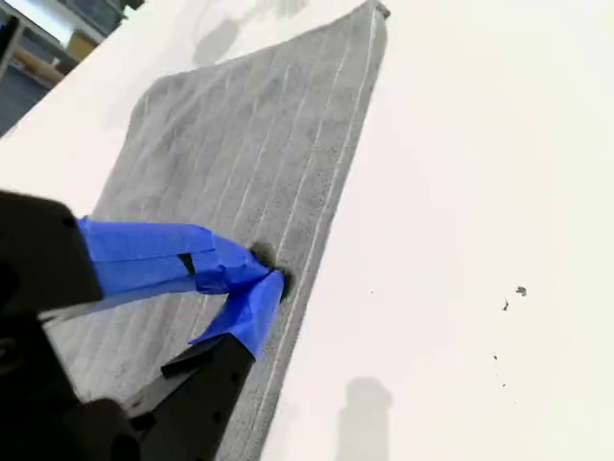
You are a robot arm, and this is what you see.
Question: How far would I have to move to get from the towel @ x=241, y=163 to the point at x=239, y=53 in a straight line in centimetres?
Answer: 11.9

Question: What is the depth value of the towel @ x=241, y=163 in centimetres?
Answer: 31.0

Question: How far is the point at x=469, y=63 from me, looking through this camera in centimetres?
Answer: 22.7

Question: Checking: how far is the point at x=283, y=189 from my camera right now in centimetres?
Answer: 27.4

